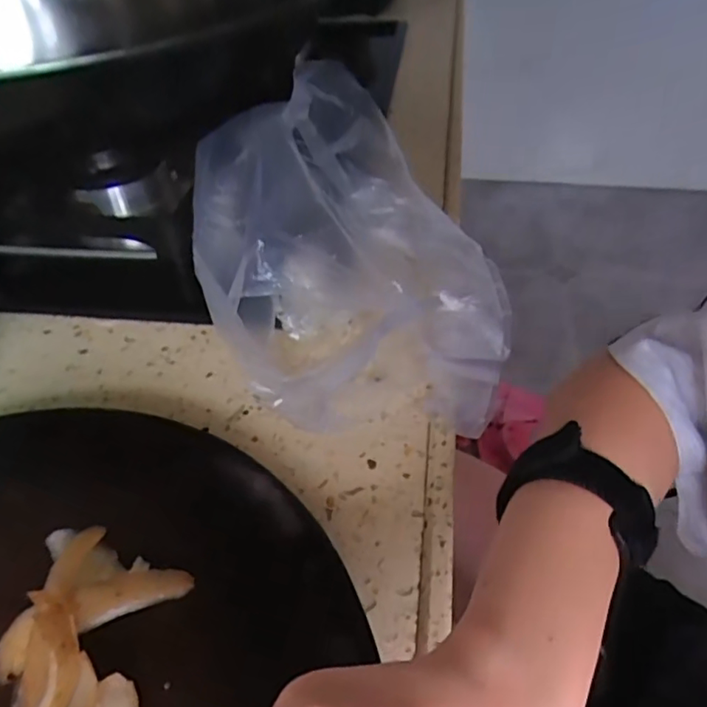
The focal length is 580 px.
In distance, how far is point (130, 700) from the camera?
210mm

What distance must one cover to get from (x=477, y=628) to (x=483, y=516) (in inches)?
20.17

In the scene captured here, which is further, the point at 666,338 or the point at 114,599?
the point at 666,338

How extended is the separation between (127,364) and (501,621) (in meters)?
0.310

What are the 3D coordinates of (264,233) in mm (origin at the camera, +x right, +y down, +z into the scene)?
(-40, -54, 264)

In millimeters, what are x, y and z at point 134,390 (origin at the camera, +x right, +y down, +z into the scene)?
(-145, 25, 388)

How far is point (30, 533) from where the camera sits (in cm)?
26.6

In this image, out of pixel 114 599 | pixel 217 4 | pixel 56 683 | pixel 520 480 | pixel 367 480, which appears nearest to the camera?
pixel 56 683

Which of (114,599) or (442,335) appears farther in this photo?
(442,335)

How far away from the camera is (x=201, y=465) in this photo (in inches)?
11.36

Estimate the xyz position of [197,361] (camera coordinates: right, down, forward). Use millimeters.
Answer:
(-108, 6, 403)

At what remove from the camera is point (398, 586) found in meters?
0.285

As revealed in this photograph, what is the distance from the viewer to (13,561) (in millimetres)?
257

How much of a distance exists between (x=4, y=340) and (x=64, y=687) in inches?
11.82

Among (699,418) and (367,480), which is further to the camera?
(367,480)

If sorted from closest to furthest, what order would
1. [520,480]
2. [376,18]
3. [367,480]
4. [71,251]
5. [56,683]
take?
1. [56,683]
2. [520,480]
3. [367,480]
4. [71,251]
5. [376,18]

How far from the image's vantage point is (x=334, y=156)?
0.376 meters

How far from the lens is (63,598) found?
0.228 meters

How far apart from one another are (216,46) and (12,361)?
27.9cm

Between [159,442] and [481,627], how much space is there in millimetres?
189

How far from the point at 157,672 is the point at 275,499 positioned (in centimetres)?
8.3

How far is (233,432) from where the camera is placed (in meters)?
0.355

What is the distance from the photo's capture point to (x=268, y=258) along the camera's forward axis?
26.8 cm
